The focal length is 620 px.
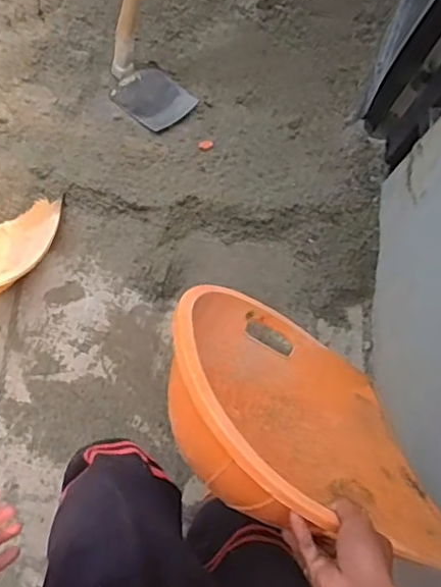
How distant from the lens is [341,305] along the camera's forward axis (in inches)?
54.54

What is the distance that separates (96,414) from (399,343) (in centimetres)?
64.4

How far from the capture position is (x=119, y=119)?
5.304ft

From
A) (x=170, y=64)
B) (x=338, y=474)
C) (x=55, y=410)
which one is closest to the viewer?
(x=338, y=474)

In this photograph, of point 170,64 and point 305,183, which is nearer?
point 305,183

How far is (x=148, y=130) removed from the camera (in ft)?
5.28

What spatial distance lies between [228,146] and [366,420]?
0.89 meters

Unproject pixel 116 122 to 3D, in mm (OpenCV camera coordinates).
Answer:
(-277, -456, 1612)

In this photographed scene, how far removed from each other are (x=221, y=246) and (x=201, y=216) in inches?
3.32

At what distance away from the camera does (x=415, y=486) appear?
2.709 ft

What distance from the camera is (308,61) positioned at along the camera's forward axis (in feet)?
5.12

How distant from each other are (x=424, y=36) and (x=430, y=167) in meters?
0.22

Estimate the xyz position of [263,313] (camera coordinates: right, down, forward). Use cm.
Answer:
(6.0, 2.7, 90.2)

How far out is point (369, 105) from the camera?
1340mm

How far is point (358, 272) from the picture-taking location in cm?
138.2

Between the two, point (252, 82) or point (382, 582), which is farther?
point (252, 82)

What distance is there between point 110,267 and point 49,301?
0.16 meters

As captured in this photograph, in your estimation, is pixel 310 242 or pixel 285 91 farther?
pixel 285 91

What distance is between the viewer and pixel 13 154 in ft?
5.07

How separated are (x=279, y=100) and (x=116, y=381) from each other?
827 mm

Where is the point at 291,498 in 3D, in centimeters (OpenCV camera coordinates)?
(6.0, 18.0, 56.2)

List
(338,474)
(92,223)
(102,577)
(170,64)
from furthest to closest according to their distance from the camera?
(170,64) → (92,223) → (338,474) → (102,577)

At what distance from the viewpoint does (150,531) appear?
2.116 feet
